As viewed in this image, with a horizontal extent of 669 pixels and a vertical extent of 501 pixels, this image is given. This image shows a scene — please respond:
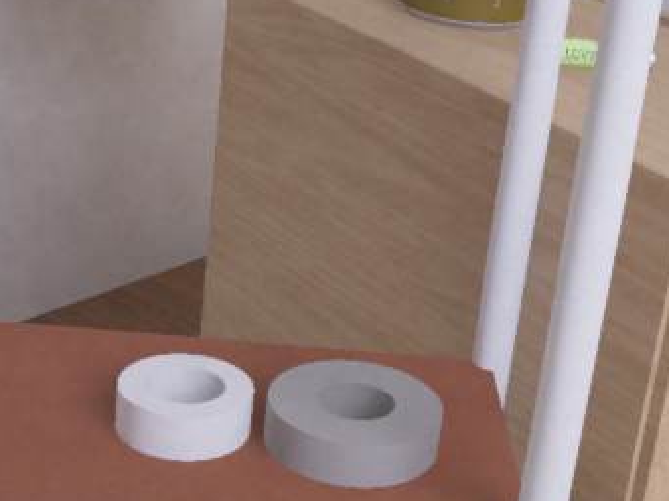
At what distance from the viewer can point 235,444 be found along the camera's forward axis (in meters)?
0.625

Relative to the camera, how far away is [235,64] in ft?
2.908

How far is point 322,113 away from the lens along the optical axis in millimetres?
822

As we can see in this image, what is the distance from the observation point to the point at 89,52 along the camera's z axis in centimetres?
134.4

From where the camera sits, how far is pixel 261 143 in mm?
876

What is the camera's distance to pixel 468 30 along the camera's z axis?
2.664 ft

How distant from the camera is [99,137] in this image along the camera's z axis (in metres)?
1.387

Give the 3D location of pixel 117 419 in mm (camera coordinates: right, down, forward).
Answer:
(-87, 68, 628)

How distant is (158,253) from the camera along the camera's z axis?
1.501 metres

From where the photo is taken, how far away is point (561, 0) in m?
0.646
